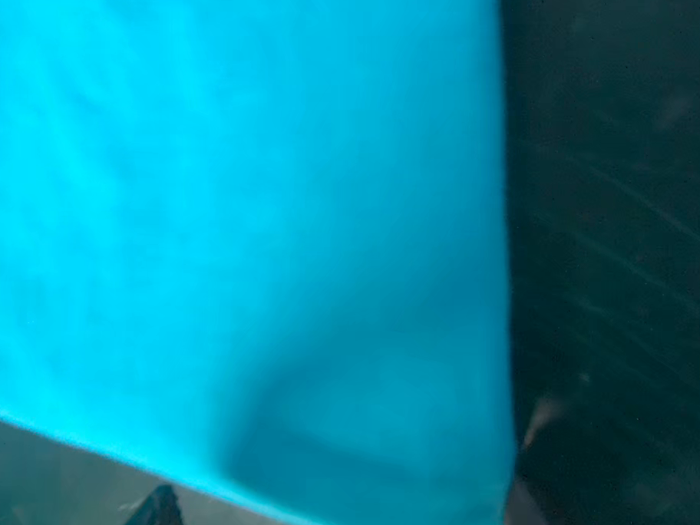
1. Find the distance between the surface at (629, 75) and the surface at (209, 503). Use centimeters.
13.1 cm
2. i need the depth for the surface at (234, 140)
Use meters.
0.099 m
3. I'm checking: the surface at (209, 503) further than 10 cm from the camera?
yes
